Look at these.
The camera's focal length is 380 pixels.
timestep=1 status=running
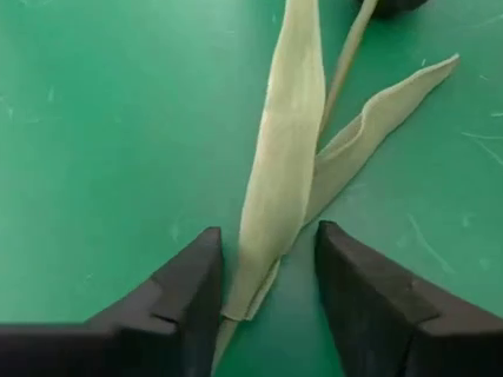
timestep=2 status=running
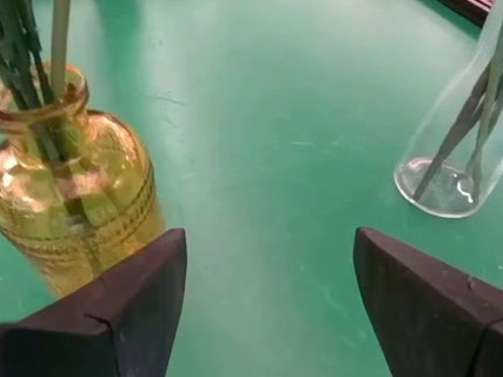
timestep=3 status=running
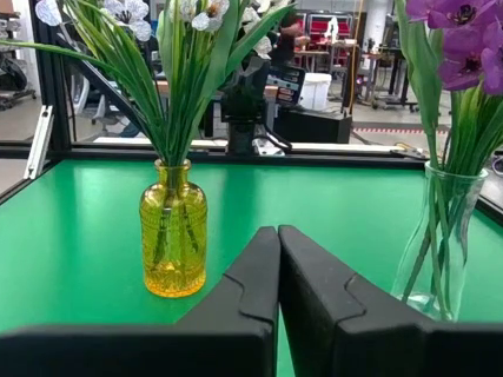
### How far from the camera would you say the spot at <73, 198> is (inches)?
23 inches

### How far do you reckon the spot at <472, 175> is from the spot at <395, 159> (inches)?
21 inches

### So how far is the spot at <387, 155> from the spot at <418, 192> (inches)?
7 inches

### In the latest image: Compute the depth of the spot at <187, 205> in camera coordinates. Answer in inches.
13 inches

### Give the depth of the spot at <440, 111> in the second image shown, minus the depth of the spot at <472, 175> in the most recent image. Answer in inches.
-3 inches

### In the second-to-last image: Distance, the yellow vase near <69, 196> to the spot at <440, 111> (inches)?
8 inches

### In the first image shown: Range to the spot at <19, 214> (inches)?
4 inches

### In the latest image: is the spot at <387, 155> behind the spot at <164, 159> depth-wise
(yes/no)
Yes

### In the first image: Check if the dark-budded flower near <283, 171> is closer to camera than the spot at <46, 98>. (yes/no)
Yes

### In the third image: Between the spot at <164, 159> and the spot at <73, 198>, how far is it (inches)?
14 inches

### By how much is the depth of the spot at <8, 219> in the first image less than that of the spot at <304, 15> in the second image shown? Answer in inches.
14 inches

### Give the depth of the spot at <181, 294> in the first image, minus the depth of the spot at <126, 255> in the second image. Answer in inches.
-4 inches

